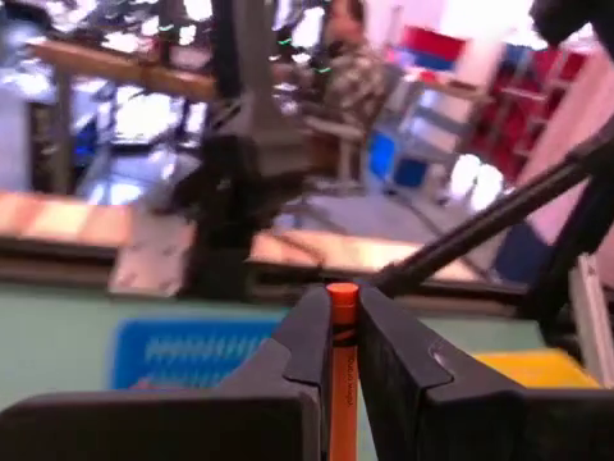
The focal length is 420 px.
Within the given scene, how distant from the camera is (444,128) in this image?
321.0 cm

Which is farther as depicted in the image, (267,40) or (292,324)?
(267,40)

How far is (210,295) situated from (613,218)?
0.401 m

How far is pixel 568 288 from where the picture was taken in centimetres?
44.8

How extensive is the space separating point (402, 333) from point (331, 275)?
0.335 meters

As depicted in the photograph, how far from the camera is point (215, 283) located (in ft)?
1.123

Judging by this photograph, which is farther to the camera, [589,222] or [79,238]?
[589,222]

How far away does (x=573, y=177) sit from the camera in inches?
14.38

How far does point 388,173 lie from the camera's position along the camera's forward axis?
3540mm

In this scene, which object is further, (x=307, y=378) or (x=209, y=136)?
(x=209, y=136)

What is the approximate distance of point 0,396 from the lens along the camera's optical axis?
0.730 feet

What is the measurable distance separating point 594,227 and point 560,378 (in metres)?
0.178

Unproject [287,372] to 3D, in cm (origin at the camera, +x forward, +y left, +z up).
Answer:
(6.3, 0.3, -2.2)

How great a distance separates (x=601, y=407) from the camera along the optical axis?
35mm

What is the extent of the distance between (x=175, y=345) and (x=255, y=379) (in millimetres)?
207

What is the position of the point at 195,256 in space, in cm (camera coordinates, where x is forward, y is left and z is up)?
(34.1, 9.2, -2.2)

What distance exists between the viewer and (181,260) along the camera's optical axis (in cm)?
36.7

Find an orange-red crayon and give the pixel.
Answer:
[340,365]
